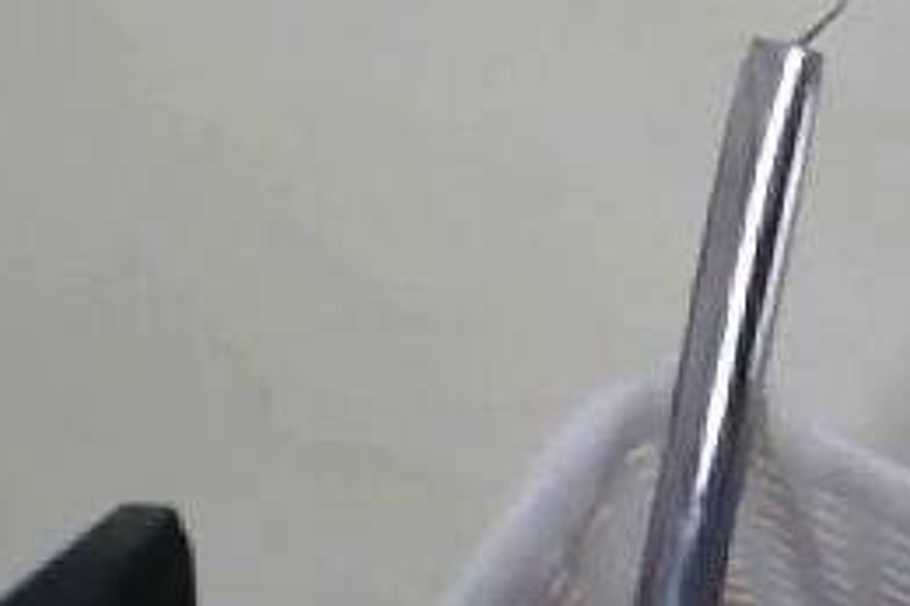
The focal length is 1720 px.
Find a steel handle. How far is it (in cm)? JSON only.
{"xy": [726, 348], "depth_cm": 22.6}
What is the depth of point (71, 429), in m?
0.348
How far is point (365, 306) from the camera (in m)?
0.349
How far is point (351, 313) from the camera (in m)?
0.349
